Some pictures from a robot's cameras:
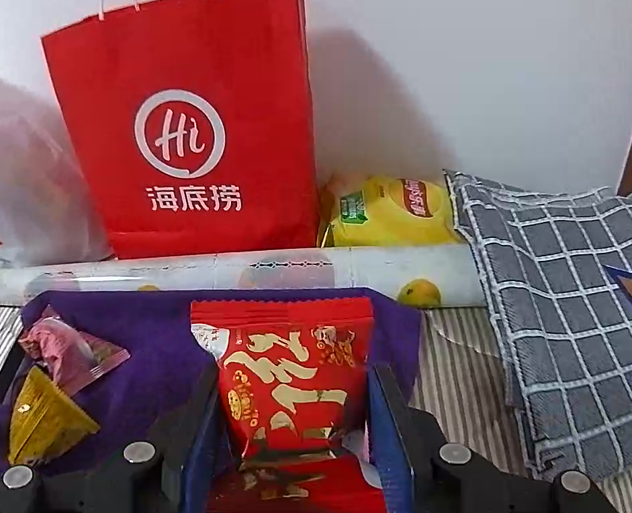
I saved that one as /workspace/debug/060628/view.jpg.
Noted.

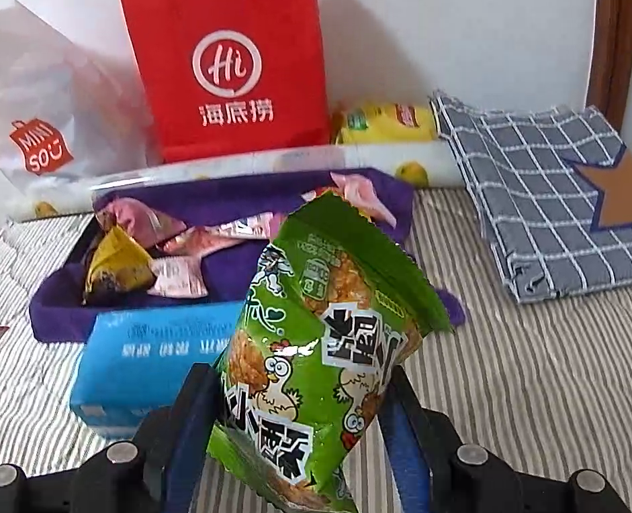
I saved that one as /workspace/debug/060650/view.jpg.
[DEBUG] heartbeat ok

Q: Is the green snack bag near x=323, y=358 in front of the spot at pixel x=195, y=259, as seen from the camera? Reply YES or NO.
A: YES.
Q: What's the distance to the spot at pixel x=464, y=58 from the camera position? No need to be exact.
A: Approx. 55 cm.
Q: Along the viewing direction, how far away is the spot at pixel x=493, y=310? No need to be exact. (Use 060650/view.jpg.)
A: Approx. 34 cm.
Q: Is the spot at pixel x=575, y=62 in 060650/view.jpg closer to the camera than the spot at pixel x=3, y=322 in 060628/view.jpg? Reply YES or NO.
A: NO.
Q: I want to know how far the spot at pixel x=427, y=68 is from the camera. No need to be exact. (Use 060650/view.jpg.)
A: Approx. 56 cm.
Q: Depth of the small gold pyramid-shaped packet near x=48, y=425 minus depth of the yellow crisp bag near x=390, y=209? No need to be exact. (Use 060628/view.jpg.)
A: Approx. -18 cm.
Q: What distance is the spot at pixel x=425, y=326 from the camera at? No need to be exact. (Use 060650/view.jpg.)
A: Approx. 11 cm.
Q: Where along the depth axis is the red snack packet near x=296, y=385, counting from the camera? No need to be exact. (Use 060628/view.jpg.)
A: Approx. 10 cm.
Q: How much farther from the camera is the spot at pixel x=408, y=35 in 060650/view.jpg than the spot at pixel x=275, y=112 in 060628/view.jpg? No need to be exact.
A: 22 cm.
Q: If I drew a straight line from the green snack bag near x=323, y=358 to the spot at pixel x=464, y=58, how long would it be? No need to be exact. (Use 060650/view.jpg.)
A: Approx. 61 cm.
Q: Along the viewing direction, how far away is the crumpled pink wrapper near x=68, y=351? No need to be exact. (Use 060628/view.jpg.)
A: Approx. 29 cm.
